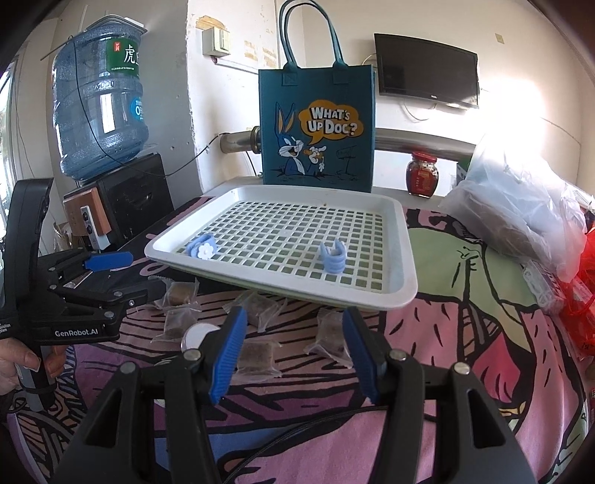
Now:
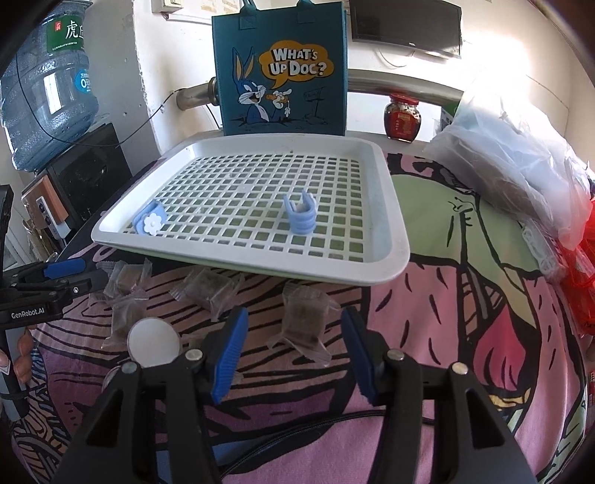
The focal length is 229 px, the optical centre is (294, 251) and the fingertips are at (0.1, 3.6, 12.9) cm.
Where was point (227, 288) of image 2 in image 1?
[272, 309]
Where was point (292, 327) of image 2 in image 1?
[324, 339]
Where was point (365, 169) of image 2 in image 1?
[387, 223]
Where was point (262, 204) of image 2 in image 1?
[301, 247]
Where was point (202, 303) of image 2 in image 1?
[250, 318]
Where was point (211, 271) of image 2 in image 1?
[260, 295]
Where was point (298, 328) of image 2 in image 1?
[329, 340]
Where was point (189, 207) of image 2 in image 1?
[236, 243]
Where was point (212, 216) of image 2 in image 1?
[258, 253]
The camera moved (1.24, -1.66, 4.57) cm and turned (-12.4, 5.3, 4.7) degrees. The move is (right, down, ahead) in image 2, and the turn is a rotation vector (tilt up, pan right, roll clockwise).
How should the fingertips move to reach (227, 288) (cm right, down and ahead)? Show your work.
Match in image 1: (272, 309)
Lens distortion: too large to triangulate
Estimated depth: about 15.1 cm
Right of the camera: about -4.6 cm
Down from the camera: about 2.6 cm
From the fingertips = (right, down, depth) - fingertips = (-4.6, 2.6, 15.1) - (0.1, 3.6, 12.9) = (-4.7, -1.0, 2.2) cm
Is that point where the fingertips would close? no
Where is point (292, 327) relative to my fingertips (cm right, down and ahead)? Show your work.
Match in image 1: (324, 339)
Lens distortion: small
Corrected for the turn = (324, 339) rotated by (12.4, -5.3, -4.7) degrees = (306, 284)
Parallax in y = 284 - 327 = -43 px
Pixels from centre = 284 - 251 = 33 px
Depth = (focal length * move down - pixels from centre * move ahead) / parallax = (229 * (-1.66) - 33 * 4.57) / (-43) = (-380.14 - 150.81) / (-43) = -530.95 / (-43) = 12.3 cm
Right of the camera: about -0.1 cm
Down from the camera: about 4.3 cm
From the fingertips = (right, down, depth) - fingertips = (-0.1, 4.3, 12.3) - (0.1, 3.6, 12.9) = (-0.2, 0.7, -0.6) cm
Is that point where the fingertips would close? yes
